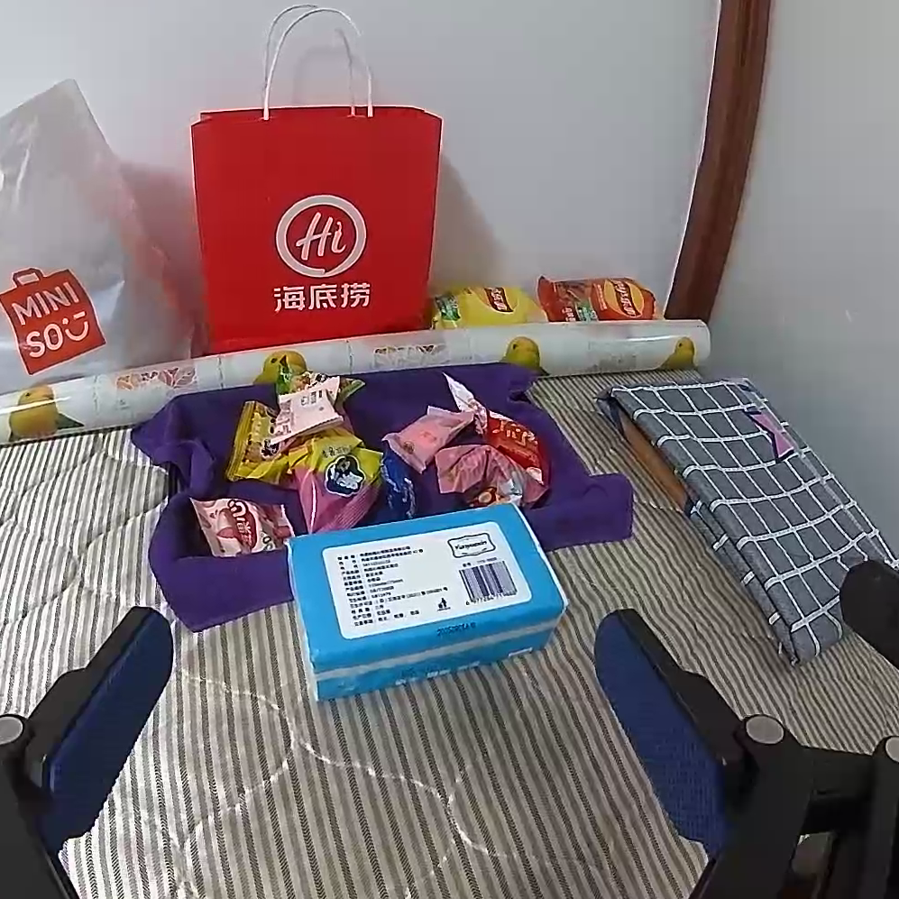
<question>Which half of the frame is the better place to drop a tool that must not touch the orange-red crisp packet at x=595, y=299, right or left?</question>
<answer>left</answer>
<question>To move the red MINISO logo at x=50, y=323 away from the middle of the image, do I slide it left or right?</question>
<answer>left</answer>
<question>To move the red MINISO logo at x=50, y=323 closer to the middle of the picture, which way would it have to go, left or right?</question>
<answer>right</answer>
